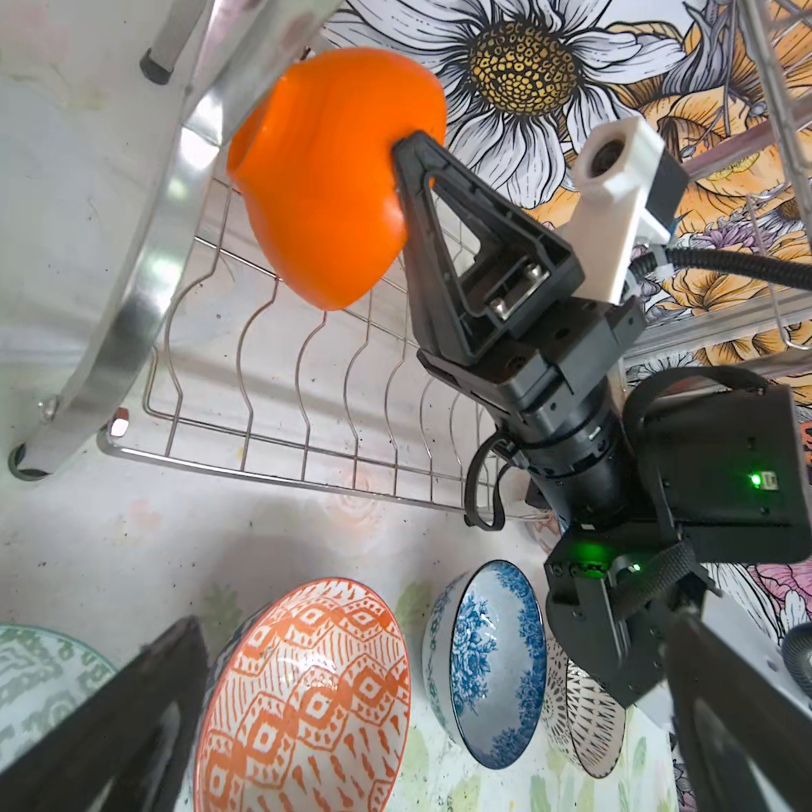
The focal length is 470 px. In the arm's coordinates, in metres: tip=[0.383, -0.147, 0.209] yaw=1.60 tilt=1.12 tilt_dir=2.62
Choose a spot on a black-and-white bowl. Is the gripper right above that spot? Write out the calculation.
Black-and-white bowl: pixel (583, 706)
Going straight down, the gripper lands at: (112, 622)
Gap right in the picture ≈ 0.403 m
Gap up in the picture ≈ -0.081 m
Picture right, in the arm's axes = (cos(yaw), sin(yaw)) = (cos(1.60), sin(1.60)) = (-0.029, 1.000)
Picture up, in the arm's axes = (-sin(yaw), cos(yaw)) = (-1.000, -0.029)
Move = gap right × picture right + gap up × picture up = 0.403 × (-0.029, 1.000) + (-0.081) × (-1.000, -0.029) = (0.069, 0.405) m
Goal = tip + move = (0.383, -0.147) + (0.069, 0.405) = (0.452, 0.258) m
Distance to move = √(0.069² + 0.405²) = 0.411 m
Lined up (within 0.02 m)? 0.411 ≥ 0.02, so no
